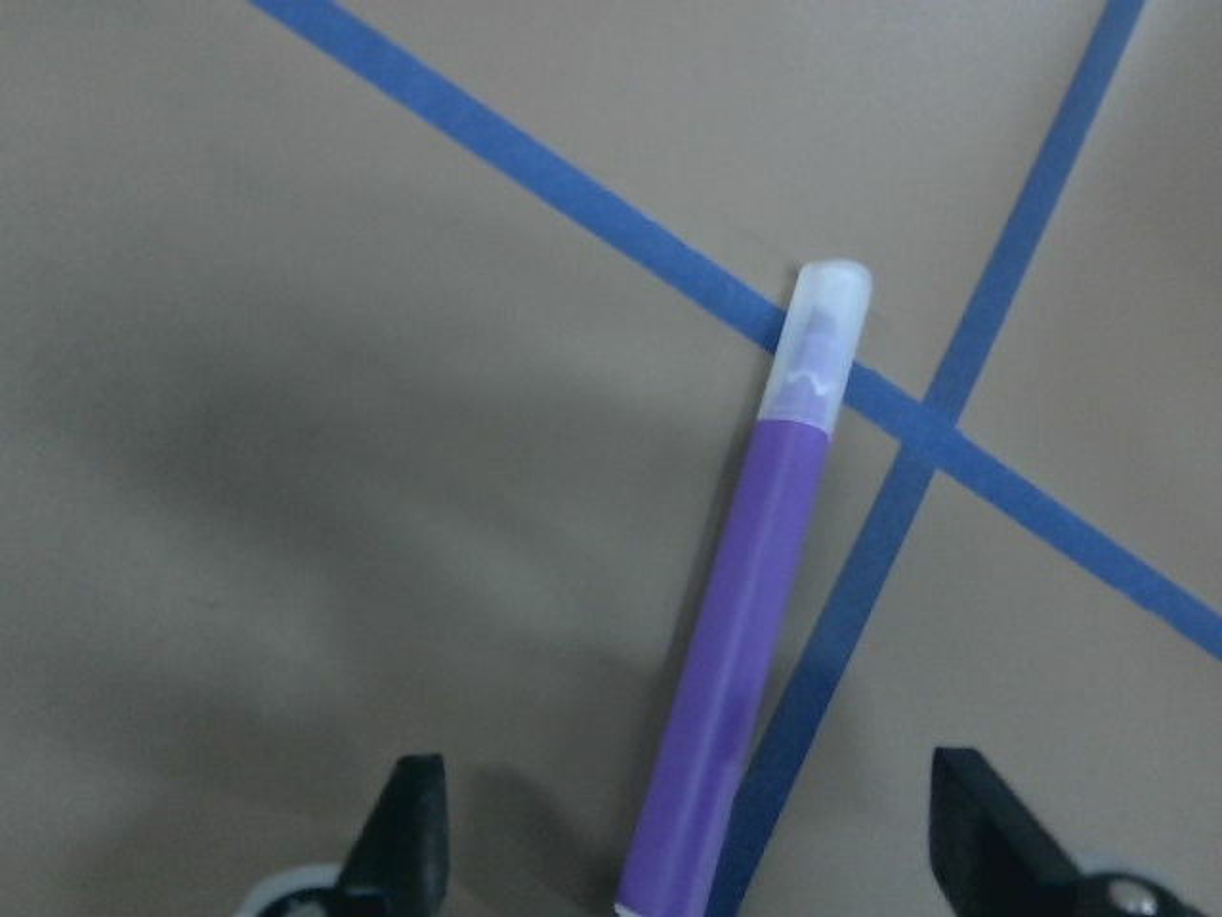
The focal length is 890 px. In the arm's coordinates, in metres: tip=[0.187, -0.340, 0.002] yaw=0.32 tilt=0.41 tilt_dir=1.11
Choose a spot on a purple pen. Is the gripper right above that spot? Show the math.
Purple pen: at (743, 631)
Going straight down, the gripper lands at: (678, 776)
Error right in the image ≈ 0.014 m
Error up in the image ≈ 0.026 m
Image right, in the arm's axes = (cos(yaw), sin(yaw)) = (cos(0.32), sin(0.32)) = (0.949, 0.315)
Image up, in the arm's axes = (-sin(yaw), cos(yaw)) = (-0.315, 0.949)
Move = error right * image right + error up * image up = 0.014 * (0.949, 0.315) + 0.026 * (-0.315, 0.949) = (0.005, 0.029) m
New position = tip + move = (0.187, -0.340) + (0.005, 0.029) = (0.192, -0.311) m
Length of the move = sqrt(0.005^2 + 0.029^2) = 0.029 m
Lined up (within 0.02 m)? 0.029 >= 0.02, so no
